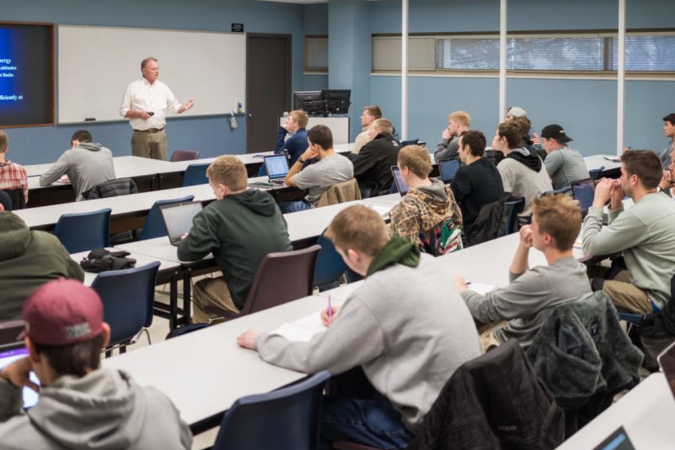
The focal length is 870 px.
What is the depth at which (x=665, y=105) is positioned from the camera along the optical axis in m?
10.9

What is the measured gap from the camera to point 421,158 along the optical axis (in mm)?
4833

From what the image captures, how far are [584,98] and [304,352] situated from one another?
31.4ft

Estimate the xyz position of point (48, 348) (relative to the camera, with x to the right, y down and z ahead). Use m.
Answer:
(-0.55, 0.24, 1.64)

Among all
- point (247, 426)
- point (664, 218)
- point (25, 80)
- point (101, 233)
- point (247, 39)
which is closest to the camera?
point (247, 426)

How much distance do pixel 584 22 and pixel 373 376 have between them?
9701 mm

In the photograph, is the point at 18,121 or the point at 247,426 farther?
the point at 18,121

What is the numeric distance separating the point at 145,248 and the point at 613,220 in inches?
97.7

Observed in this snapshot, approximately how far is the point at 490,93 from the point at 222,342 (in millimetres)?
9827

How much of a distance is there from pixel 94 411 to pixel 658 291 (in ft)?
10.9

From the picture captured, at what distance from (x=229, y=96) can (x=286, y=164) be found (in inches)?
223

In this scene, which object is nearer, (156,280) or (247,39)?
(156,280)

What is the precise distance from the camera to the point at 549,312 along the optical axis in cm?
296

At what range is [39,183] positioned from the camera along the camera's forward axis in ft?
21.9

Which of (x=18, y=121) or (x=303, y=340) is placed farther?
(x=18, y=121)

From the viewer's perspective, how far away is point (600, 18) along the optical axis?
11.2m

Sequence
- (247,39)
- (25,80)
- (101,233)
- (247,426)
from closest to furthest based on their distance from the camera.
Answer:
(247,426)
(101,233)
(25,80)
(247,39)

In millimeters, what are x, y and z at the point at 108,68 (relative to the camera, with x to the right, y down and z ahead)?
(-2974, -2038, 11155)

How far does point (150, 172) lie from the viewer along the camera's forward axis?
7.75m

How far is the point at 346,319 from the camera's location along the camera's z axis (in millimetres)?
2580

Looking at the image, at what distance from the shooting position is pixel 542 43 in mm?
11804

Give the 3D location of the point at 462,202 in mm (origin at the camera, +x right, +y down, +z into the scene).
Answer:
(843, -153, 5875)

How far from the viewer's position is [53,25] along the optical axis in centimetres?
1048
